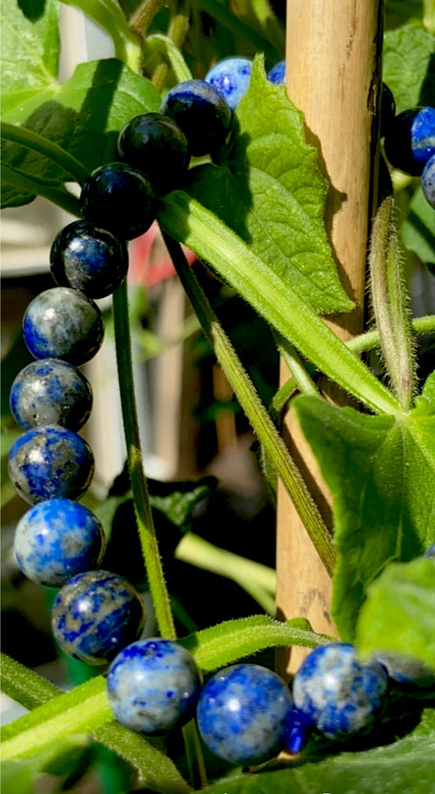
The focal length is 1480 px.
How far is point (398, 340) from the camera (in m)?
0.161
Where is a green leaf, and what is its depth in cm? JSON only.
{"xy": [274, 195], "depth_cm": 17.2}
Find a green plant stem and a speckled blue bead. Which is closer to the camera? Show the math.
Green plant stem: at (146, 506), depth ≈ 16.3 cm
Speckled blue bead: at (244, 713), depth ≈ 14.0 cm
Depths: 14.0 < 16.3
Closer: speckled blue bead
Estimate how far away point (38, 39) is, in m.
0.200
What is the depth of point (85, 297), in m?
0.165
